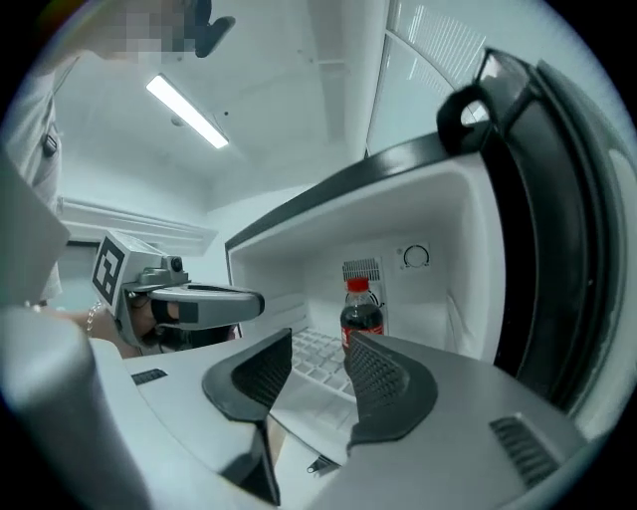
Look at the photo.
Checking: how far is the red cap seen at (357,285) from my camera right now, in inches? 7.6 inches or so.
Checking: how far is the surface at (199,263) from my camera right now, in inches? 95.9 inches or so.
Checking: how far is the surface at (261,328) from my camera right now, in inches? 12.6 inches or so.
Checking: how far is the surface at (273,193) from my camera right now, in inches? 97.1 inches or so.
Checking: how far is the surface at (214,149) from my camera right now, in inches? 77.1 inches or so.
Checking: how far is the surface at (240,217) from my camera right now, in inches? 98.9 inches or so.
